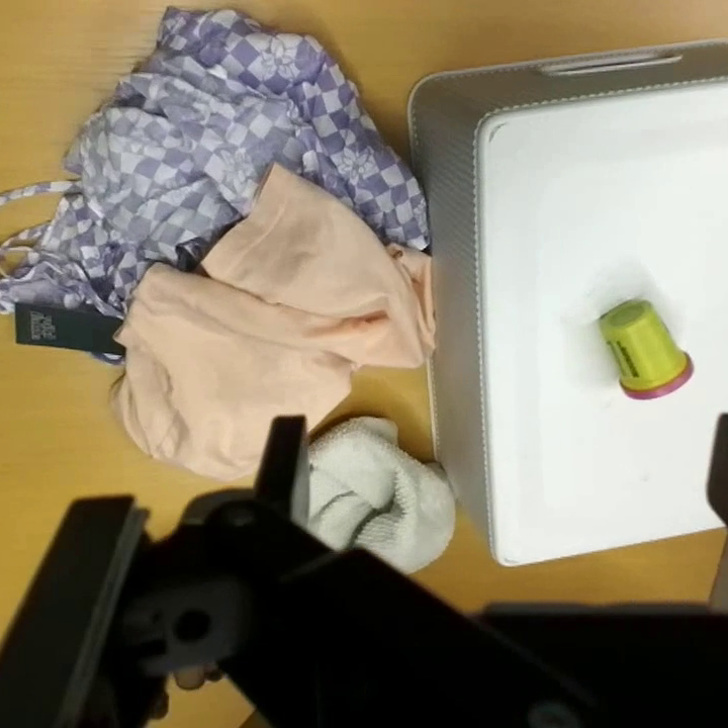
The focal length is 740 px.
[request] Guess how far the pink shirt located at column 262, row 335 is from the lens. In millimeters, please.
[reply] 554 mm
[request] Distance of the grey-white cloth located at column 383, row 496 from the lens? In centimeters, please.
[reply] 68 cm
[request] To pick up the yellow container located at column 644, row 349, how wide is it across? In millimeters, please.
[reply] 40 mm
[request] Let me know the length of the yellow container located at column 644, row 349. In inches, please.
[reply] 3 in
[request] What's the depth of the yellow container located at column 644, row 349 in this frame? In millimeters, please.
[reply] 485 mm
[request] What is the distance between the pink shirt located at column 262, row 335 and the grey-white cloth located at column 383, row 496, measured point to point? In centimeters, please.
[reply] 21 cm
